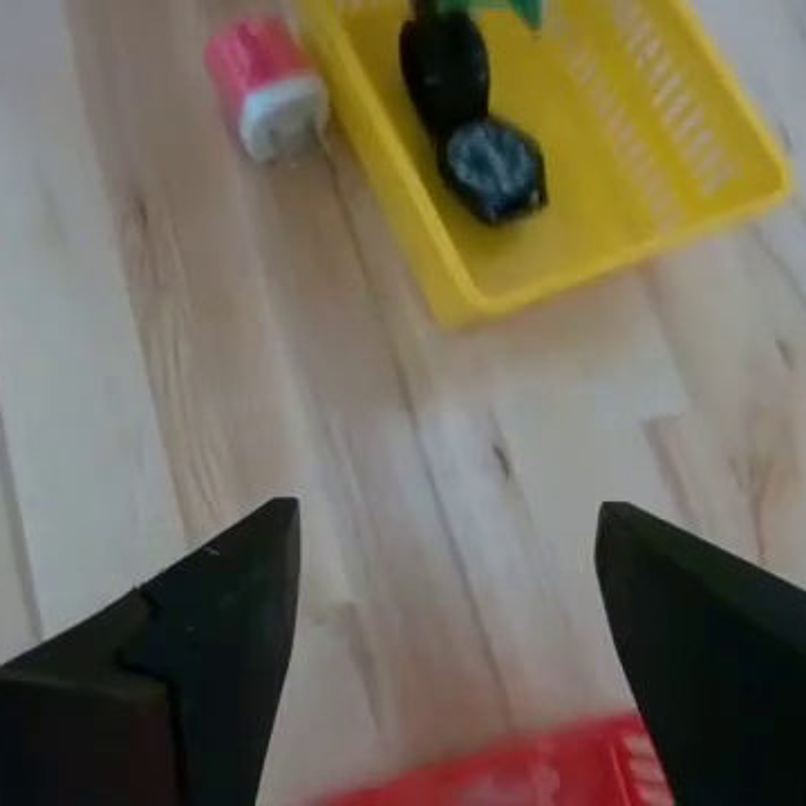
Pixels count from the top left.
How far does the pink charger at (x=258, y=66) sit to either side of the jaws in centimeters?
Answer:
5.0 cm left
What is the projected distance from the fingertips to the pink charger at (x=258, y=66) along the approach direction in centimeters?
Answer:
approx. 15.7 cm
